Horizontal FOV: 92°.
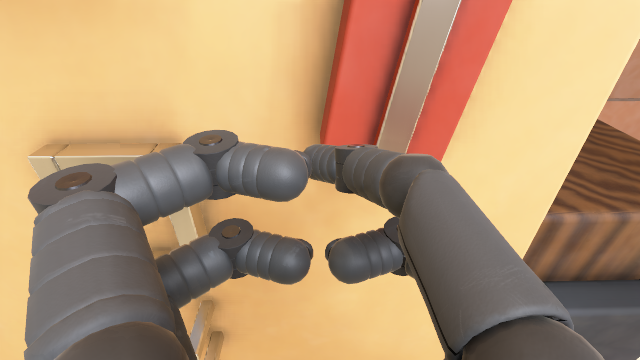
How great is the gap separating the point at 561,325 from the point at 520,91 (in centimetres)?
21.6

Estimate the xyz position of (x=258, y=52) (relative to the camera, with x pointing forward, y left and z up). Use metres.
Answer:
(0.196, 0.039, 0.081)

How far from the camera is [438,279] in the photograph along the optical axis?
0.180 feet

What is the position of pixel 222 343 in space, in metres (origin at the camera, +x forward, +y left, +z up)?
(0.364, 0.114, -0.192)

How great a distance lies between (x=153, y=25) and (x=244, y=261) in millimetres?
162

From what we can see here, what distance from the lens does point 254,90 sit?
0.210 m

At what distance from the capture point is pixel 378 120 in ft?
0.612

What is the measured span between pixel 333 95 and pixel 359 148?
8.1 cm

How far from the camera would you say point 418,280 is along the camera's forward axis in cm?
6.1

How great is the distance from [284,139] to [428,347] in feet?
1.128

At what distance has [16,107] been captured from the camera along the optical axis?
21.2 cm

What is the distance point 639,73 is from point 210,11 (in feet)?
5.052

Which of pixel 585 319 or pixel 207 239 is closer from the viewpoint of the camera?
pixel 207 239

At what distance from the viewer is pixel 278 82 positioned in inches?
8.15

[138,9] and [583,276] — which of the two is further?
[583,276]

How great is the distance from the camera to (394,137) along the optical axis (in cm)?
18.2

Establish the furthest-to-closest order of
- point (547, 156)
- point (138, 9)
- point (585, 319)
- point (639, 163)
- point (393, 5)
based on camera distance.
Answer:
point (639, 163), point (585, 319), point (547, 156), point (138, 9), point (393, 5)

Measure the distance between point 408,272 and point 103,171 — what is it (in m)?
0.098

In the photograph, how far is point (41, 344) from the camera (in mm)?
42

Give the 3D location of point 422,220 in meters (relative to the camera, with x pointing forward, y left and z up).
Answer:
(0.065, -0.021, -0.008)

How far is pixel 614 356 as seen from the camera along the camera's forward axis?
510 mm

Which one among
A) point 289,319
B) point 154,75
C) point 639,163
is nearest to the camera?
point 154,75

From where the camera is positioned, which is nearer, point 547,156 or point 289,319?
point 547,156
